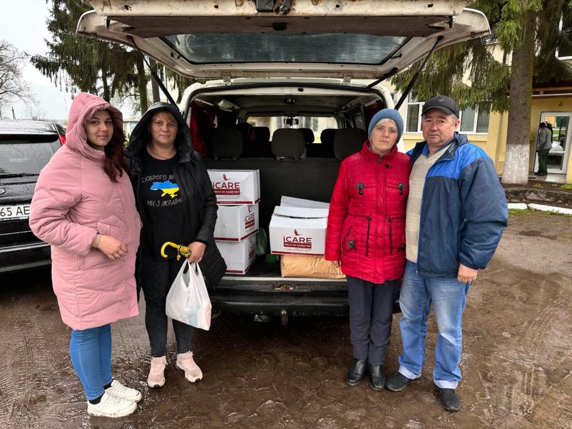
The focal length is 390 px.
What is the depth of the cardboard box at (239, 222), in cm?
287.1
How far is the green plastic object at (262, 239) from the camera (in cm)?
340.8
